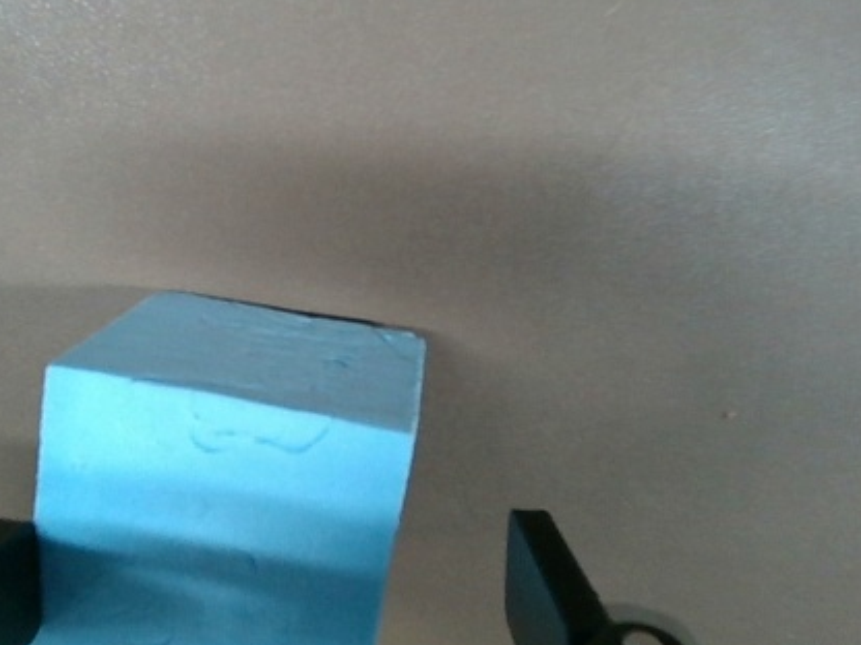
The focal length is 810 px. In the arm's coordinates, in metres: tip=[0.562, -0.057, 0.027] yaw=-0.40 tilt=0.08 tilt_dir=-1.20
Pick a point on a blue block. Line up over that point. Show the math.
Blue block: pixel (224, 517)
Spot straight below the gripper: (272, 557)
Gap right in the picture ≈ -0.008 m
Gap up in the picture ≈ 0.023 m
Picture right, in the arm's axes = (cos(yaw), sin(yaw)) = (cos(-0.40), sin(-0.40)) = (0.921, -0.389)
Picture up, in the arm's axes = (-sin(yaw), cos(yaw)) = (0.389, 0.921)
Move = gap right * picture right + gap up * picture up = -0.008 * (0.921, -0.389) + 0.023 * (0.389, 0.921) = (0.002, 0.024) m
Goal = tip + move = (0.562, -0.057) + (0.002, 0.024) = (0.564, -0.033) m
Distance to move = sqrt(0.002^2 + 0.024^2) = 0.024 m
Lined up before moving (within 0.02 m)? 0.024 >= 0.02, so no
